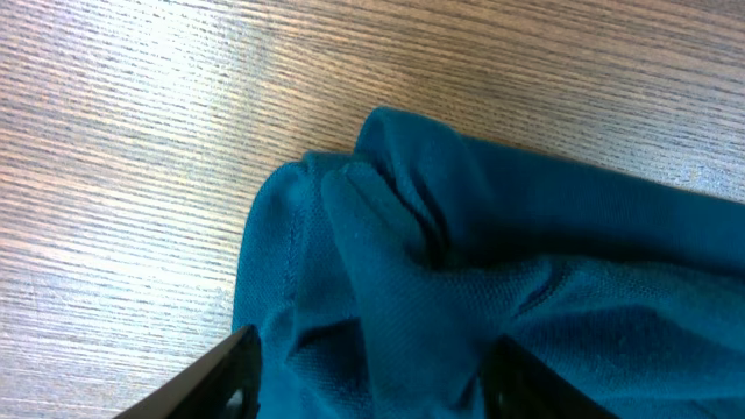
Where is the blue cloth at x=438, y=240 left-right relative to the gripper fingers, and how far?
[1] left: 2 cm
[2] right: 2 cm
2
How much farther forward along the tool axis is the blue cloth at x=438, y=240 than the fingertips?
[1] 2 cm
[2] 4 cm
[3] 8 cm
2
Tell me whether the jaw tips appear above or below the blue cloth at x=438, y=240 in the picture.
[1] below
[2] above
1
